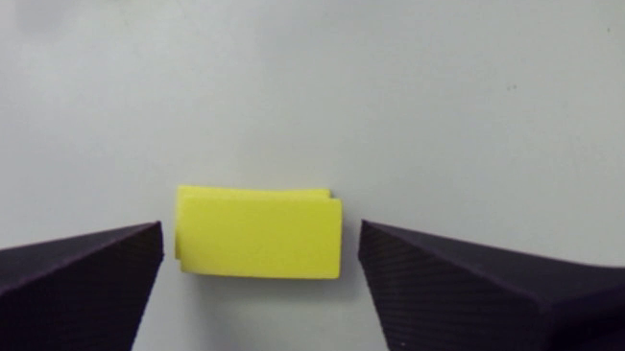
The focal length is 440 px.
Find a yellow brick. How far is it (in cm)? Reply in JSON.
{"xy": [252, 238], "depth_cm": 11.6}
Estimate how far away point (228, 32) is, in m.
0.13
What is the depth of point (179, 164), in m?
0.13
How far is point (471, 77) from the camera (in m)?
0.13
